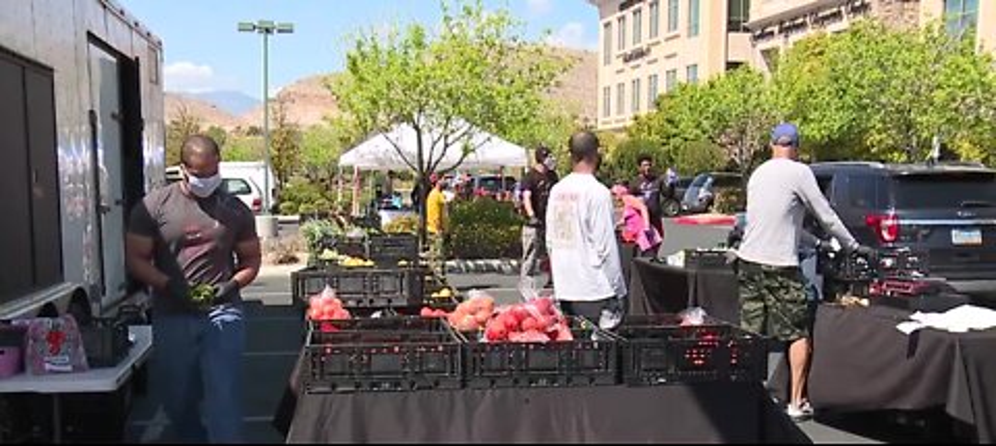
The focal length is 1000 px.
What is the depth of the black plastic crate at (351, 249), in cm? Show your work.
Endpoints: (331, 247), (366, 248)
Real span ~ 31.2 cm
Apparent span = sqrt((366 - 331)**2 + (248 - 247)**2) = 35 px
Distance = focal length * real span / apparent span = 1000 * 31.2 / 35 = 891.4 cm
